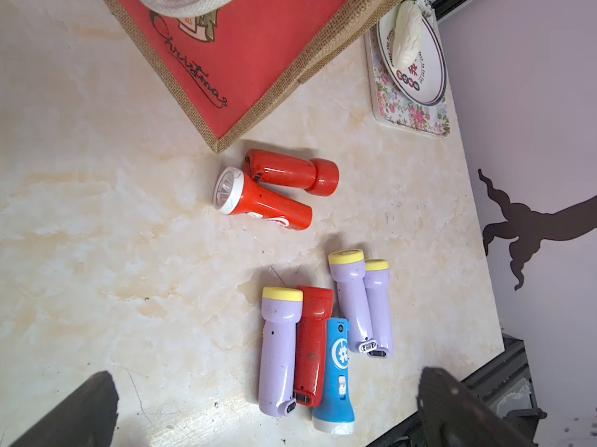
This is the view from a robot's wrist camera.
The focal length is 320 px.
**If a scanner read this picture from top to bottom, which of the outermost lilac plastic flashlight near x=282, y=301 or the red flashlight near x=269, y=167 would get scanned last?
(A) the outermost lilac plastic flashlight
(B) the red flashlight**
A

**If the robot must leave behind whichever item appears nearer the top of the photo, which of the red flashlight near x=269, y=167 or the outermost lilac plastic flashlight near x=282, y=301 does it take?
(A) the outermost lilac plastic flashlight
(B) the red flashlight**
A

